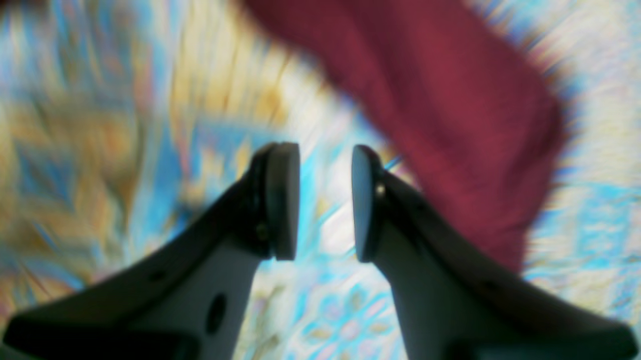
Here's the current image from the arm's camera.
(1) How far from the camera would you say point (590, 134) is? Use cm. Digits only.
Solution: 26.9
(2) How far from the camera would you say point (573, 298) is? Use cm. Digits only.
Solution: 26.9
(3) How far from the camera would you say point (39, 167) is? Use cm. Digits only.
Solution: 13.8
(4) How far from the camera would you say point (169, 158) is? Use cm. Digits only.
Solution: 15.6
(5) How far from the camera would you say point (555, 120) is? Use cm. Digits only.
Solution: 25.3
